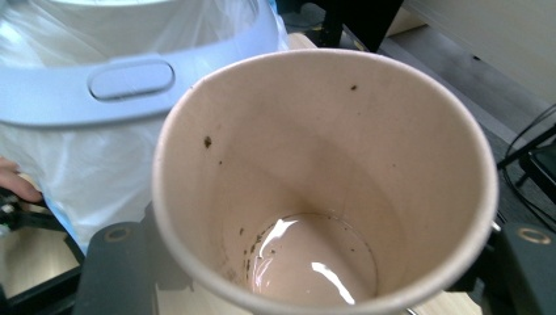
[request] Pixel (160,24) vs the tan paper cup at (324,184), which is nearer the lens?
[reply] The tan paper cup at (324,184)
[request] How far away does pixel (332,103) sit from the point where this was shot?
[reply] Approximately 11.4 cm
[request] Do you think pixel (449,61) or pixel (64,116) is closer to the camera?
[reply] Pixel (64,116)
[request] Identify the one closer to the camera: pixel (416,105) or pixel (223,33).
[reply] Pixel (416,105)
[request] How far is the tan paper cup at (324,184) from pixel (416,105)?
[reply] Approximately 8.1 cm
